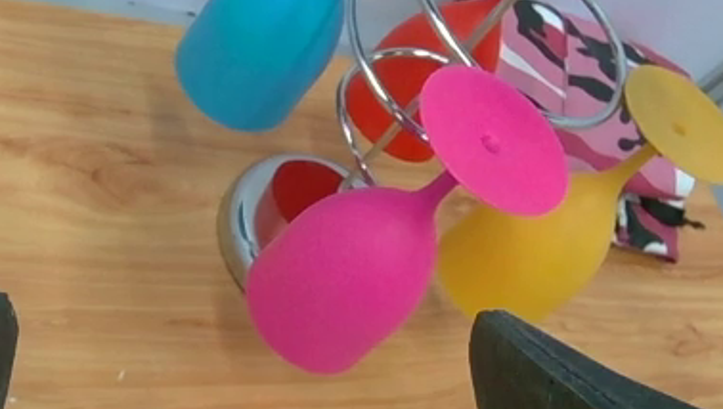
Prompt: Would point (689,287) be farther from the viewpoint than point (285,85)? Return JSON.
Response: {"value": true}

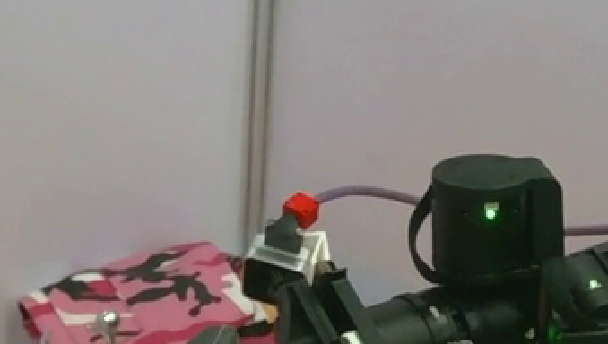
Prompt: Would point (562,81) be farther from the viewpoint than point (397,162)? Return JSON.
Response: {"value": false}

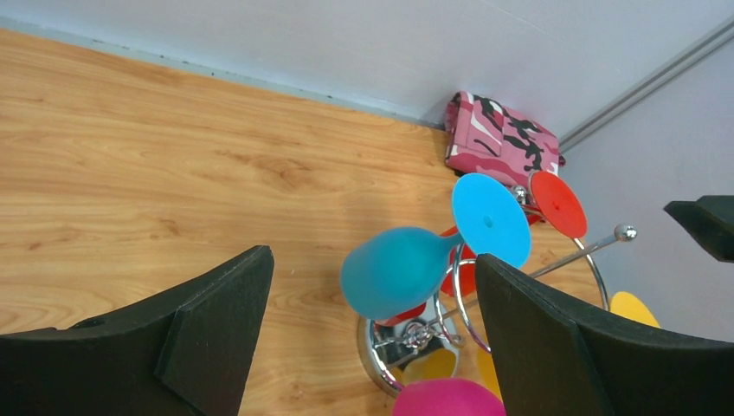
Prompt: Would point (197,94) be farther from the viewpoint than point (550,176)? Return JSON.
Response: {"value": true}

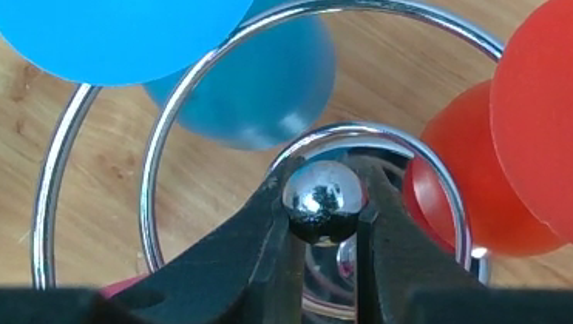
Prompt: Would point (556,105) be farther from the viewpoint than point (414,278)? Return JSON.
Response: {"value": true}

